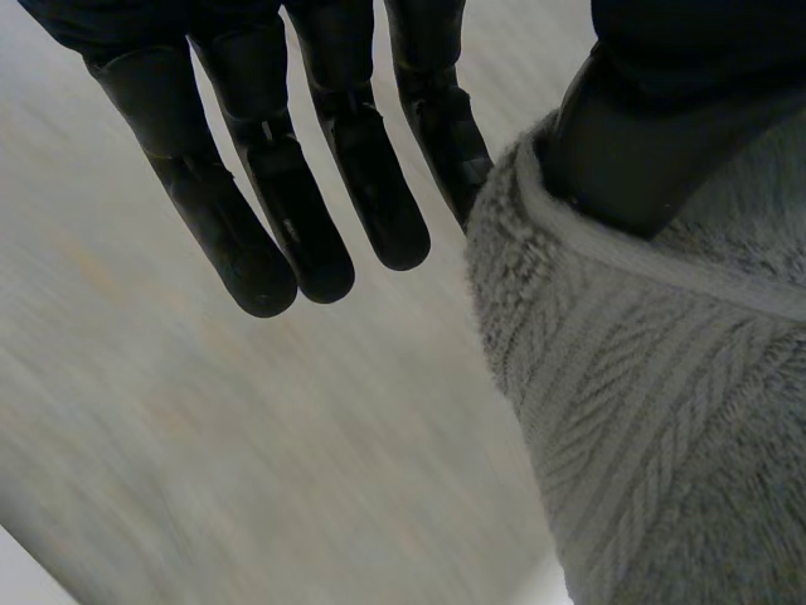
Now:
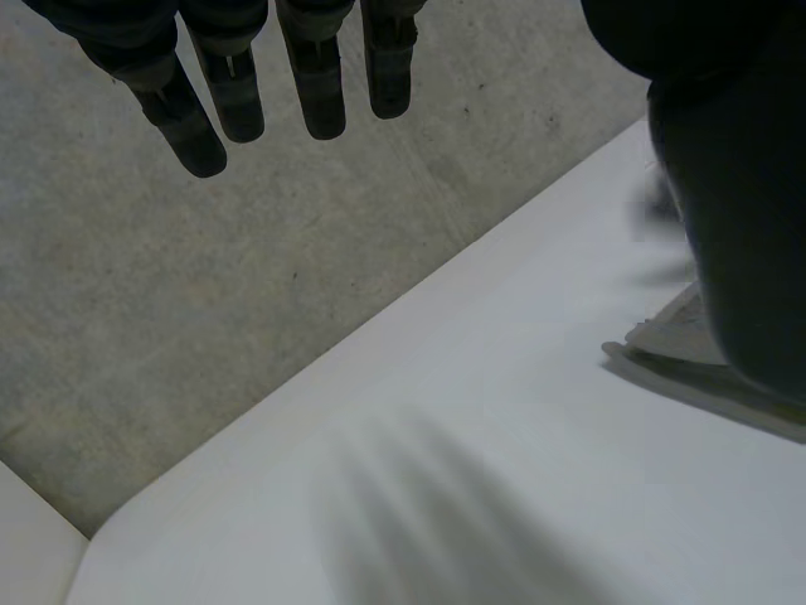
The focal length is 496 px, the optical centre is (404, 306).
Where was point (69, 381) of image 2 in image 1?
out of view
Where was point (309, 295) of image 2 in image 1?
[512, 501]
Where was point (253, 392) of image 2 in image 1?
out of view
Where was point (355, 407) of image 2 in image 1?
out of view
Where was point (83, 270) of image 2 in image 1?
[292, 526]
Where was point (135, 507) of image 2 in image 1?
out of view
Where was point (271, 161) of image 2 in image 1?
[447, 370]
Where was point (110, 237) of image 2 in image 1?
[311, 486]
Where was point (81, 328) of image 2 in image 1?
[297, 587]
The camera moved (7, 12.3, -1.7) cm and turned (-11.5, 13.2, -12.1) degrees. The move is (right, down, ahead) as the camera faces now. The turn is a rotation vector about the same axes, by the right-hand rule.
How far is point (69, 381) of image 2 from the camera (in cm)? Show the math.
Match in image 1: out of view, so can't triangulate
Estimated depth ≈ 52.7 cm
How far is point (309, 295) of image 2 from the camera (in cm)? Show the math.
Match in image 1: (512, 501)
Lens distortion: small
Without the rotation = (512, 501) rotated by (11.5, -13.2, 12.1) degrees = (364, 397)
Shift in y = 397 - 295 = 102 px
Pixels from centre = 397 - 306 = 91 px
Depth = (focal length · move down - pixels from centre · move ahead) / shift = (496 · 12.3 - 91 · (-1.7)) / 102 = (6100.8 - (-154.7)) / 102 = 6255.5 / 102 = 61.3 cm
